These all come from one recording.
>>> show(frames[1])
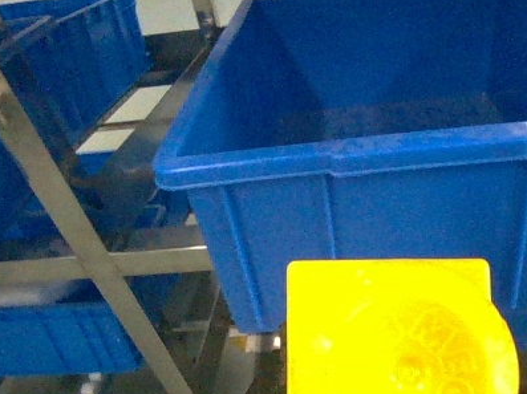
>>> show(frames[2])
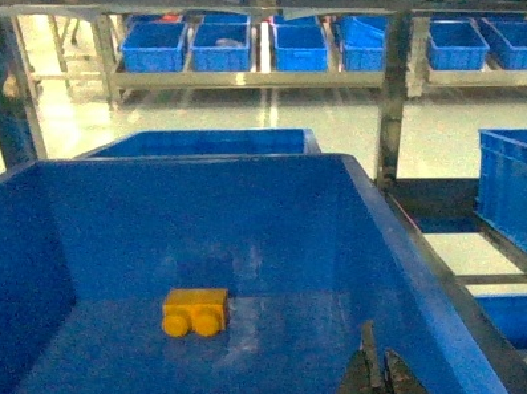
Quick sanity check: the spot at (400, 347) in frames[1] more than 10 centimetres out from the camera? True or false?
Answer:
False
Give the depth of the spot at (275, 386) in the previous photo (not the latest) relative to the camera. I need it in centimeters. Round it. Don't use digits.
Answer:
Seven centimetres
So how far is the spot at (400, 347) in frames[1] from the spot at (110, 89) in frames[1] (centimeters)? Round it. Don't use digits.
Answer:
One hundred five centimetres
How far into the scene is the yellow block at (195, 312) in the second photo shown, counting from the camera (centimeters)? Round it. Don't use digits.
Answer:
Fifty-six centimetres
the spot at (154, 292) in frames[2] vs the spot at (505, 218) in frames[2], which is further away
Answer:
The spot at (505, 218) in frames[2]
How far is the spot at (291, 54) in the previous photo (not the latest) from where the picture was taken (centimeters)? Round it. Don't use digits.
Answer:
Seventy-eight centimetres
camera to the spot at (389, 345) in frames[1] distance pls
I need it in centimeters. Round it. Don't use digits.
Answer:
Seven centimetres
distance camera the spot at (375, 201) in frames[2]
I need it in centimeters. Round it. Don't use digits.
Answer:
Forty-four centimetres
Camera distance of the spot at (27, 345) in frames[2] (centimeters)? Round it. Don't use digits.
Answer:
Fifty-three centimetres
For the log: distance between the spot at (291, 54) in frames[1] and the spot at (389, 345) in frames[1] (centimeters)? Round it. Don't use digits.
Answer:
Seventy-five centimetres
